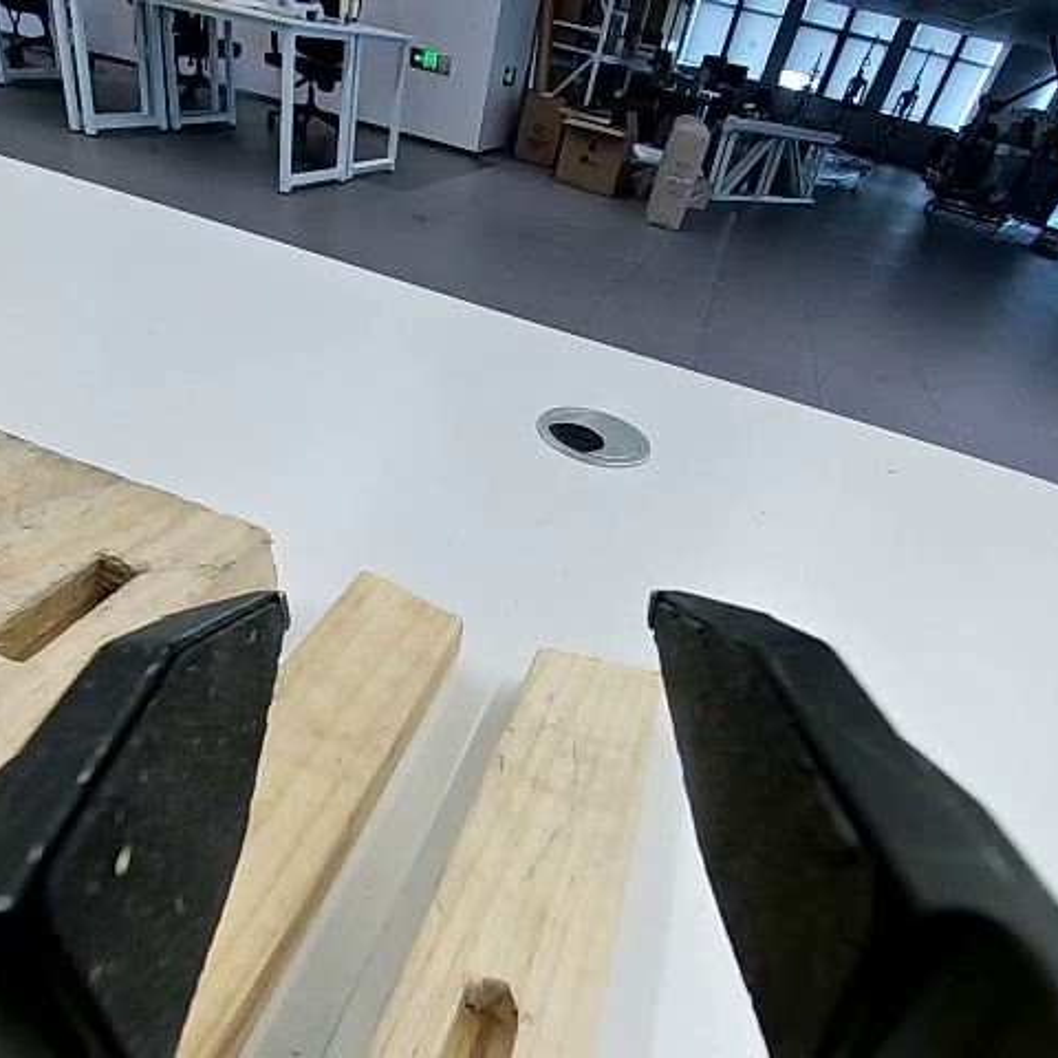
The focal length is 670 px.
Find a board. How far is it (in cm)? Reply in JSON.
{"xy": [505, 975], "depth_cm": 12.2}
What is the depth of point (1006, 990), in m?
0.047
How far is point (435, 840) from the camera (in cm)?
16.3
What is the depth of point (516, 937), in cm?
12.8
